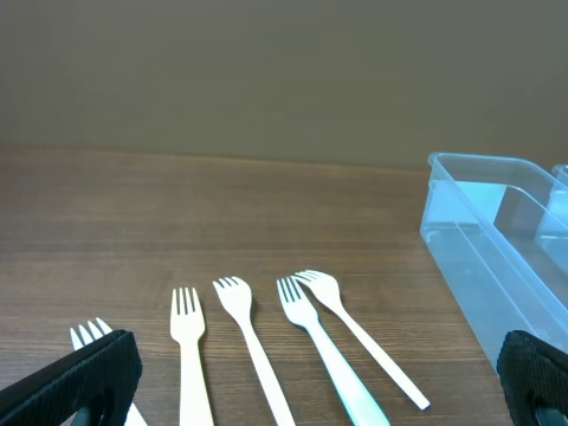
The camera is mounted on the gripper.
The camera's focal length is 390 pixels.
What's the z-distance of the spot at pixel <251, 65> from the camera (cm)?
The camera is 56 centimeters from the spot at pixel <251, 65>.
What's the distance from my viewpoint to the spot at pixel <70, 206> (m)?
The depth is 0.47 meters.
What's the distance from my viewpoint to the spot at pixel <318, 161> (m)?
About 0.63 meters from the camera.
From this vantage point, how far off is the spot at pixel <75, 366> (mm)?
That's 77 millimeters.
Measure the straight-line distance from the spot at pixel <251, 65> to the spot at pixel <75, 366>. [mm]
Just about 537 millimeters.
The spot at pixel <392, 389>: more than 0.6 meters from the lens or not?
No.
